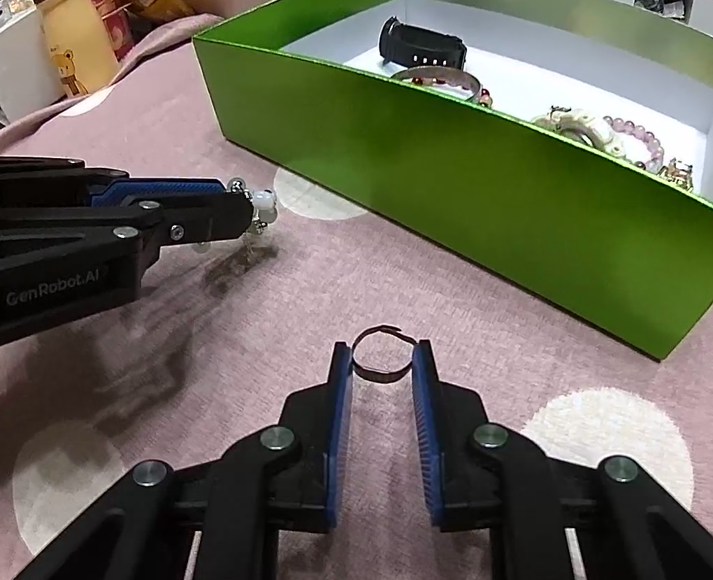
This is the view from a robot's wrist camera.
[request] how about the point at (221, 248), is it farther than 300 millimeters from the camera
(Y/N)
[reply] N
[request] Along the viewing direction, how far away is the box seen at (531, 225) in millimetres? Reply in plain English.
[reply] Roughly 140 millimeters from the viewpoint.
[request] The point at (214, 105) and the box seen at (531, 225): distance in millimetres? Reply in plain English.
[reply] My estimate is 198 millimeters.
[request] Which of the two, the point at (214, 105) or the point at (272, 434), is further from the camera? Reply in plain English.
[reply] It would be the point at (214, 105).
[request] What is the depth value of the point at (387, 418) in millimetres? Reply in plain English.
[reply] Maybe 145 millimeters.
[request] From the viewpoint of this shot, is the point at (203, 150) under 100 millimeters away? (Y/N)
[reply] N
